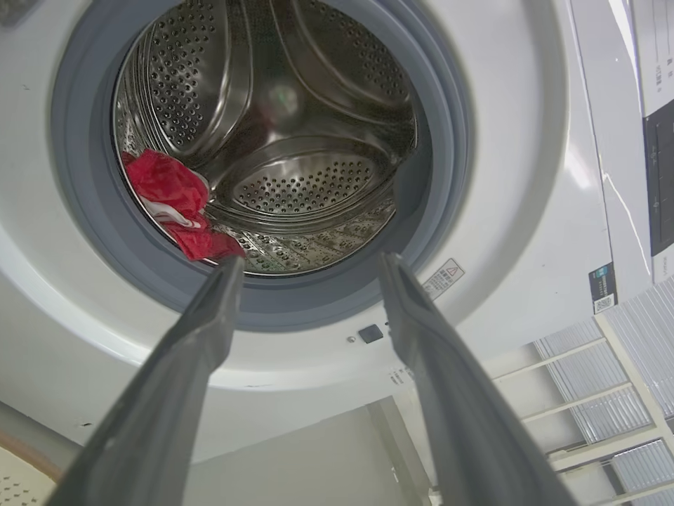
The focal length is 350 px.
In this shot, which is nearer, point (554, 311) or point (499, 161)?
point (499, 161)

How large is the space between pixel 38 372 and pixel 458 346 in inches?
19.28

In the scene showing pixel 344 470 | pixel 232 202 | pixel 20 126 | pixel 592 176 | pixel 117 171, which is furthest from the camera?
pixel 344 470

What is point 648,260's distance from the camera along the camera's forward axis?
1.141 feet

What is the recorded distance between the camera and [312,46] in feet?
1.821

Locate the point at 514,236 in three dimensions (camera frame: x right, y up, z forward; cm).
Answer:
(16.3, 1.5, 32.5)

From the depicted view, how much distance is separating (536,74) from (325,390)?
14.68 inches

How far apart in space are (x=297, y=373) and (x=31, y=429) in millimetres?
384

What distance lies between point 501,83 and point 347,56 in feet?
1.271

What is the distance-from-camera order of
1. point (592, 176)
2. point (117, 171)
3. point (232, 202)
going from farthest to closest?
point (232, 202), point (117, 171), point (592, 176)

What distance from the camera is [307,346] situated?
401 millimetres

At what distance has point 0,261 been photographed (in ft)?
0.944

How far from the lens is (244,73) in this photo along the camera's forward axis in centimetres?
56.7

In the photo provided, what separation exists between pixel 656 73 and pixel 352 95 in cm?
43.7

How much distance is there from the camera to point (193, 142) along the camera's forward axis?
0.629 meters

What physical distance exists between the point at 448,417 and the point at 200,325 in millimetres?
57

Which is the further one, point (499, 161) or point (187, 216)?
point (187, 216)

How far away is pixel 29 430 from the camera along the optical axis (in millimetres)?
438

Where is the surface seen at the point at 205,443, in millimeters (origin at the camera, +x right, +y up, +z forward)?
(-184, -266, 474)

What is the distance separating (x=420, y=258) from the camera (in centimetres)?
34.1

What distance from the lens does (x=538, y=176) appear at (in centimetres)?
29.2

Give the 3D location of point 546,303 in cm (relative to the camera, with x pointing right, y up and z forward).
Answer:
(21.5, -5.2, 36.4)
